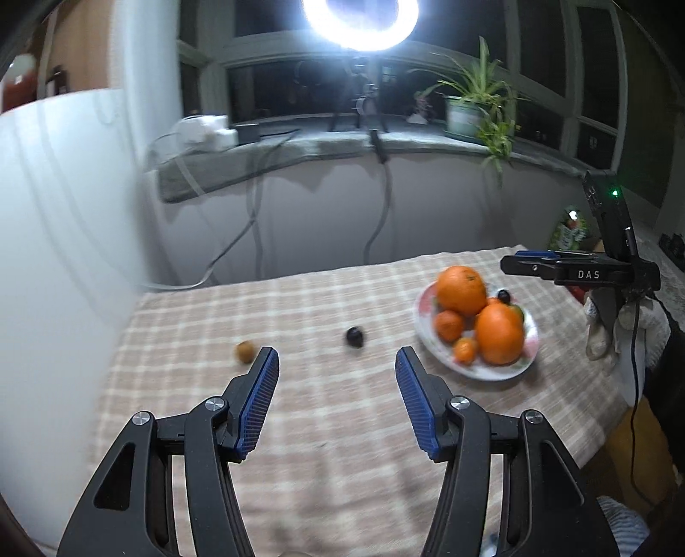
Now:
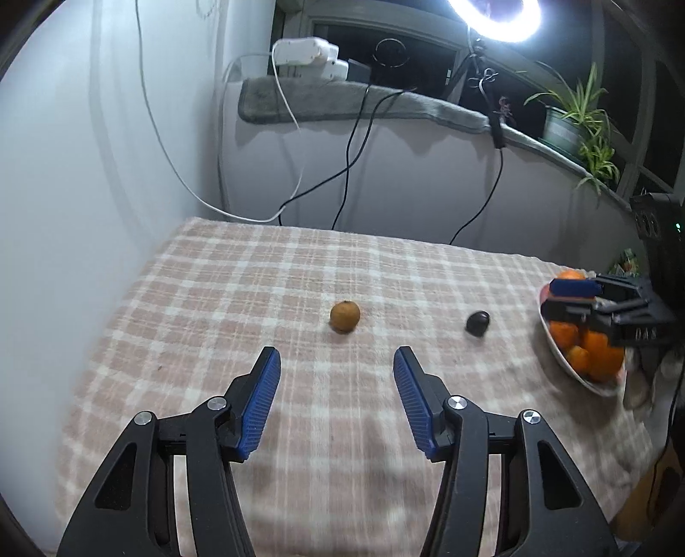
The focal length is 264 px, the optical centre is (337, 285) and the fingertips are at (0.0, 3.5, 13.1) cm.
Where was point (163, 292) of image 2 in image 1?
[133, 356]
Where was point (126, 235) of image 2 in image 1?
[100, 321]
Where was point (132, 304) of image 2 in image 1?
[116, 369]
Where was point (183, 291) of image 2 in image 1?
[146, 353]
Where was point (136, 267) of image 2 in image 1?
[114, 341]
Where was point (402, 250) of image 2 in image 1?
[298, 287]
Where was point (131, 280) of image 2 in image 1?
[112, 352]
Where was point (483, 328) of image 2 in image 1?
[361, 340]
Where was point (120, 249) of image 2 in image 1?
[99, 332]
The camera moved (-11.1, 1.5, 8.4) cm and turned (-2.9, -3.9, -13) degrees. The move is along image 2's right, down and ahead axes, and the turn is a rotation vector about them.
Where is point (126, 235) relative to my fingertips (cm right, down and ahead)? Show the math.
Same point in image 1: (100, 321)
Lens distortion: too large to triangulate
Depth: about 21.2 cm
Right of the camera: about -22.5 cm
Down from the camera: about -5.4 cm
Offset = (right, down, depth) - fingertips = (-22.5, -5.4, 21.2) - (0.0, 3.5, 13.1) = (-22.5, -8.9, 8.1) cm
Between the fingers? no
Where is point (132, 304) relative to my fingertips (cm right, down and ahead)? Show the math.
Same point in image 1: (116, 369)
Lens distortion: too large to triangulate
Depth: about 20.8 cm
Right of the camera: about -20.9 cm
Down from the camera: about 2.0 cm
Offset = (right, down, depth) - fingertips = (-20.9, 2.0, 20.8) - (0.0, 3.5, 13.1) = (-20.9, -1.5, 7.7) cm
Between the fingers? no
